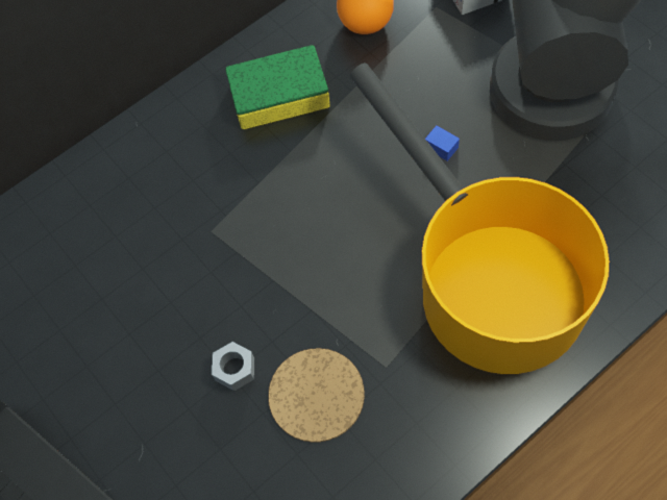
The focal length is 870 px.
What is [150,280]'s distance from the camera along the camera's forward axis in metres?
0.924

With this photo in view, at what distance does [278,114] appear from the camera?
0.994 metres

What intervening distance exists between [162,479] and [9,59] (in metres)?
0.657

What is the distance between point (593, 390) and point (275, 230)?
94.5 cm

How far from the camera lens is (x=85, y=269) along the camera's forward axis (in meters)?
0.936

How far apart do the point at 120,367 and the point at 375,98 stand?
1.231 ft

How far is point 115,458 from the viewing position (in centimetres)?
84.0

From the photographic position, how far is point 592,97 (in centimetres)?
94.7

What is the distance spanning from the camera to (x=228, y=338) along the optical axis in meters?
0.888

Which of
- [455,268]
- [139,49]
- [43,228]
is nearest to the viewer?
[455,268]

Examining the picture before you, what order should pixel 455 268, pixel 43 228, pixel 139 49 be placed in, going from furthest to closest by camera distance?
pixel 139 49
pixel 43 228
pixel 455 268

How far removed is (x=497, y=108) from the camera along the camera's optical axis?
978 mm

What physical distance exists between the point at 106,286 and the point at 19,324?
0.098 meters

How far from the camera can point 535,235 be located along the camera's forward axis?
0.910 m

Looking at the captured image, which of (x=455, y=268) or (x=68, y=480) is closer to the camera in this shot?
(x=68, y=480)

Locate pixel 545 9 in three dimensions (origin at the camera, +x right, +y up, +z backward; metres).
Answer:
(0.208, 0.235, -0.849)

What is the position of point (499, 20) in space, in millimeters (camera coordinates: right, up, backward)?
(201, 278, -1050)

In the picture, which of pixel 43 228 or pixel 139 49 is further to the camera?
pixel 139 49

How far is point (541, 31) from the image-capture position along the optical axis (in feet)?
2.765

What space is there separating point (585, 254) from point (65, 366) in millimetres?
535

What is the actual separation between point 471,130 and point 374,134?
4.31 inches

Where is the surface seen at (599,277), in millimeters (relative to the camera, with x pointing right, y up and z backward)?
(248, -26, -809)
